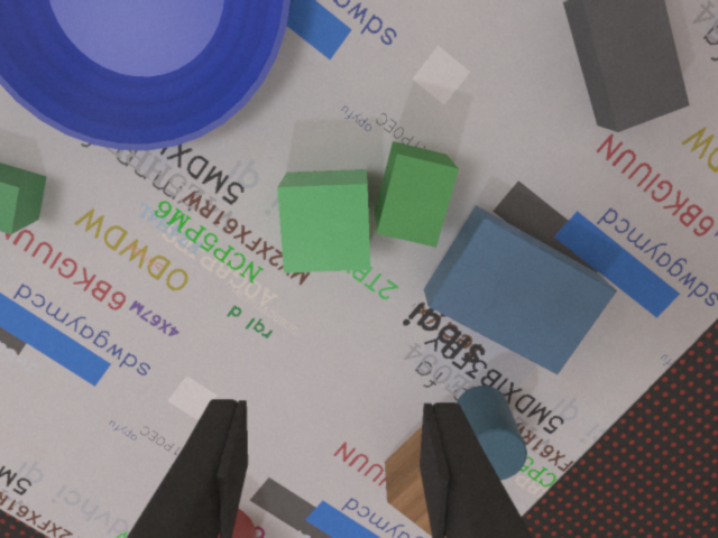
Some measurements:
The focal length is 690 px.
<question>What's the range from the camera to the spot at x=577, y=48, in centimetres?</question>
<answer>32.4cm</answer>
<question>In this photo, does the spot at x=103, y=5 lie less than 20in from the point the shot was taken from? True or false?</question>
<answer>True</answer>
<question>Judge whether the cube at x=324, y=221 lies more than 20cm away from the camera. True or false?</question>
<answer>True</answer>
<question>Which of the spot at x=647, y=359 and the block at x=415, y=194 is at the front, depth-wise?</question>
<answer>The block at x=415, y=194</answer>
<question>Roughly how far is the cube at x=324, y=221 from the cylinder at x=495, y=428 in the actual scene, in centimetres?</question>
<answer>13.0cm</answer>
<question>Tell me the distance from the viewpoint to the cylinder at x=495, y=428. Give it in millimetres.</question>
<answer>335mm</answer>
